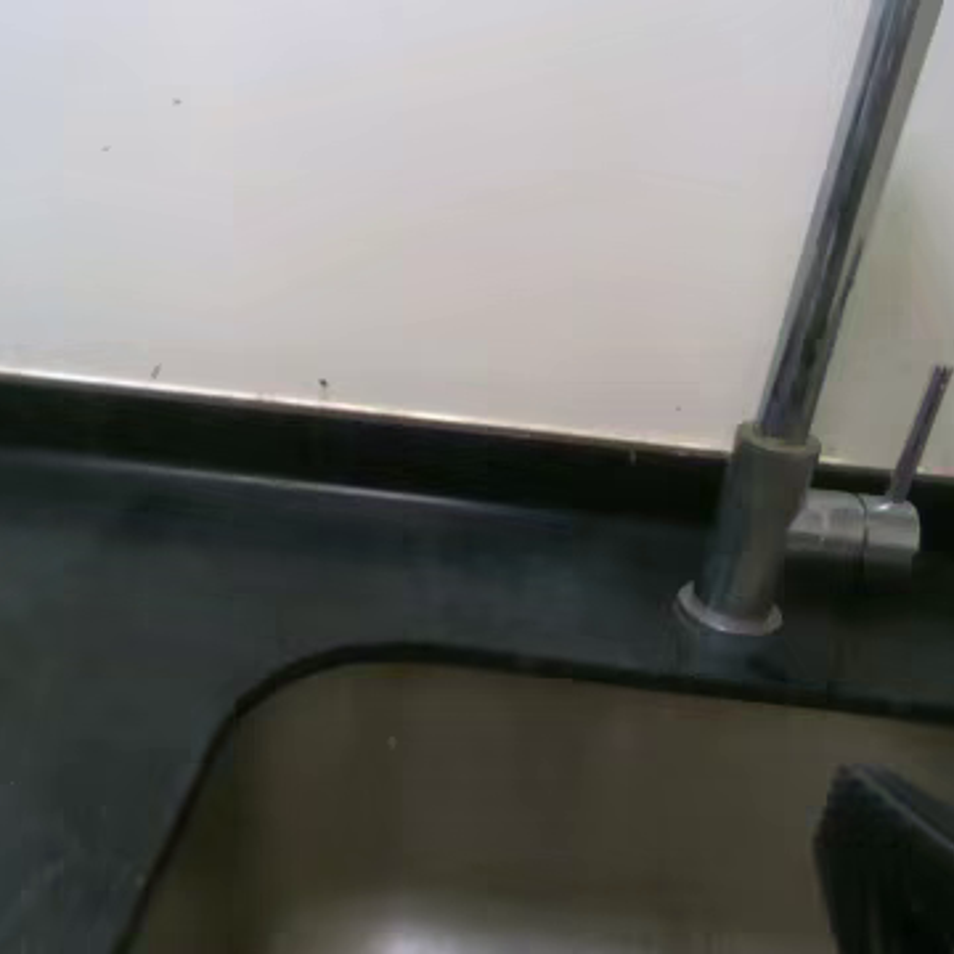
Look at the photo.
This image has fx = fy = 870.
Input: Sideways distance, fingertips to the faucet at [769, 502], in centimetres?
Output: My estimate is 16.2 cm right.
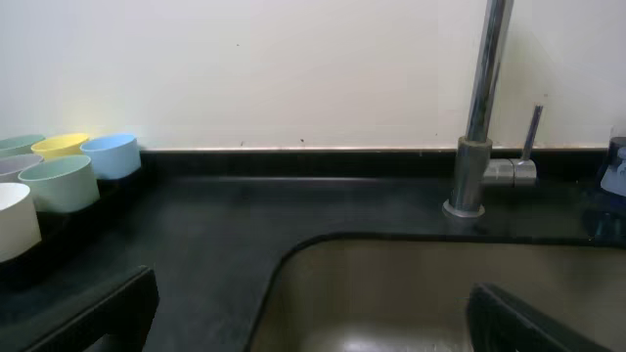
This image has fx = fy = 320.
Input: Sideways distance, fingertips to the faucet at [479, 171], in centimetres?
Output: My estimate is 19.5 cm right.
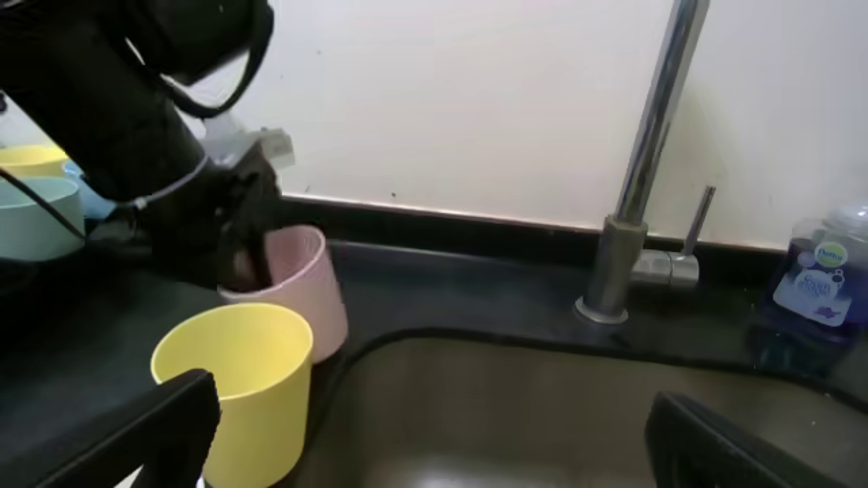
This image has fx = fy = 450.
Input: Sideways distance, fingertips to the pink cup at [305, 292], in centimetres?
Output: My estimate is 8.6 cm left.
